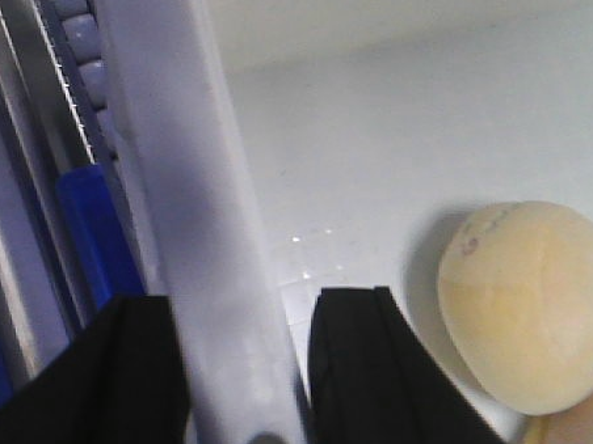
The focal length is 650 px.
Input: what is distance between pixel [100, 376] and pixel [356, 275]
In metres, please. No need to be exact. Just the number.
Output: 0.24
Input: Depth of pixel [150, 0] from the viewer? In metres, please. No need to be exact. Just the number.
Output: 0.11
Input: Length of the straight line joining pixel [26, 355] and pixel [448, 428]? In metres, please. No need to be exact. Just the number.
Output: 0.26
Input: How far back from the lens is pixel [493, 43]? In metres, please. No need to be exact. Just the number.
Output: 0.37
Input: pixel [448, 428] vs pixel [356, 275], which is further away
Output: pixel [356, 275]
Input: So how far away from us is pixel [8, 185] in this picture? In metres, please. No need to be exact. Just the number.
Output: 0.33
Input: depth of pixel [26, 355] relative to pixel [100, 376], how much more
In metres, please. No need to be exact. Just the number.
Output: 0.21
